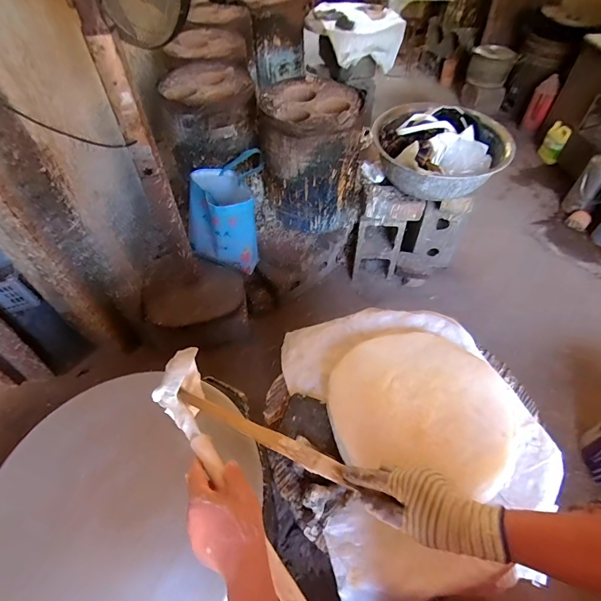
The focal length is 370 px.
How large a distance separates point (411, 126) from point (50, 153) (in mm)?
1253

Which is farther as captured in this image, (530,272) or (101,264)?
(530,272)

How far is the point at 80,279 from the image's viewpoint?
128.6 cm

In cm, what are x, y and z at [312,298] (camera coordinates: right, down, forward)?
(5.8, -0.8, 185.6)

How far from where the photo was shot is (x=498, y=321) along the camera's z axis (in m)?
1.782

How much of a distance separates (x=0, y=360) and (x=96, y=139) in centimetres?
93.8

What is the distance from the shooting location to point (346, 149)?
4.294 ft

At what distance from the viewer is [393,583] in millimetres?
625

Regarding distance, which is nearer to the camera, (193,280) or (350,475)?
(350,475)

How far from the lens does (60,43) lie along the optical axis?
1.126 metres

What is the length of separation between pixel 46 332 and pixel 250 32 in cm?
196.7

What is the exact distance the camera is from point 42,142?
0.985 meters

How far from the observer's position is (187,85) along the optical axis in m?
1.451

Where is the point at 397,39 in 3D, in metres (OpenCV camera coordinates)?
(0.605, -1.621, 2.303)

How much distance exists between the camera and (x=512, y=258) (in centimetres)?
207.0

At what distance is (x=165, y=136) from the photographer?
2022mm

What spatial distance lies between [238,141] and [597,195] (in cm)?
207.9

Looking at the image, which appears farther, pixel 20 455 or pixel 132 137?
pixel 132 137

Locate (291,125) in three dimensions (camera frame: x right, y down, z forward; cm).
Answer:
(-3.0, -58.2, 123.6)

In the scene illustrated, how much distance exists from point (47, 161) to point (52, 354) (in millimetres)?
917

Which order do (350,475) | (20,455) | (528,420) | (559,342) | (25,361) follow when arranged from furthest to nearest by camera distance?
(559,342)
(25,361)
(528,420)
(20,455)
(350,475)

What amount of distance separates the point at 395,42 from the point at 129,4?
6.201ft

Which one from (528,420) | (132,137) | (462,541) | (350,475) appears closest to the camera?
(462,541)
